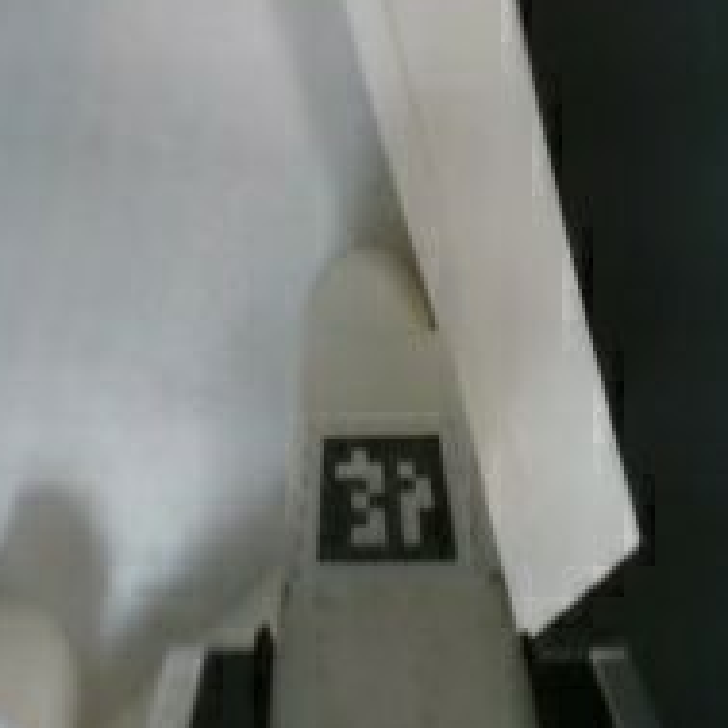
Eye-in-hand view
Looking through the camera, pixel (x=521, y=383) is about 131 millimeters away.
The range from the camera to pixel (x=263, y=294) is 151 millimeters.
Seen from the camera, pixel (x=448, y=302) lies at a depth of 126 millimeters.
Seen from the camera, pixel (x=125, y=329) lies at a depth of 152 millimeters.
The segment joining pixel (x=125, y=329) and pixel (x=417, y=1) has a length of 87 millimeters.
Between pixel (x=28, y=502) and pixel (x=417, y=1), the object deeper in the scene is pixel (x=28, y=502).
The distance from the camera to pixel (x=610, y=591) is 179 millimeters.
